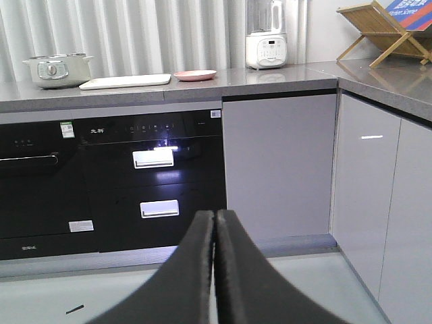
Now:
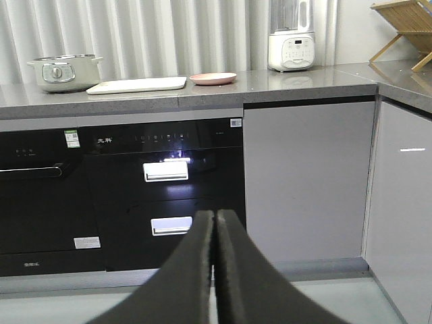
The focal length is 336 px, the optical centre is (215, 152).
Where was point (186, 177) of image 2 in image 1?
[172, 164]
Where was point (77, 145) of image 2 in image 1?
[72, 135]
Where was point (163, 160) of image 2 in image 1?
[151, 149]
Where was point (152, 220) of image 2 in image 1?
[141, 204]
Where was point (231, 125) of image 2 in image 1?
[212, 116]
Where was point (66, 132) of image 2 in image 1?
[62, 124]
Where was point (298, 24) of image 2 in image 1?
[271, 26]
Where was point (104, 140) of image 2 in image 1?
[97, 131]
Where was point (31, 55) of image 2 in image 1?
[23, 55]
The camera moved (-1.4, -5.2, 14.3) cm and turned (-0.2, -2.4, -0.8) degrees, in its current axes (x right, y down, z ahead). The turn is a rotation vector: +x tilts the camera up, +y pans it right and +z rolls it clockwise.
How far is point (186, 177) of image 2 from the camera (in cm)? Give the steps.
In image 1: (172, 164)
Lens distortion: small
With the camera's turn undone = (172, 164) rotated by (0.2, 2.4, 0.8) degrees = (186, 162)
Disparity in y = 162 - 177 = -15 px
Pixels from centre = 162 - 152 = 10 px
Depth = (focal length × move down - pixels from centre × move ahead) / disparity = (336 × (-5.2) - 10 × 14.3) / (-15) = (-1747.2 - 143) / (-15) = -1890.2 / (-15) = 126.0 cm
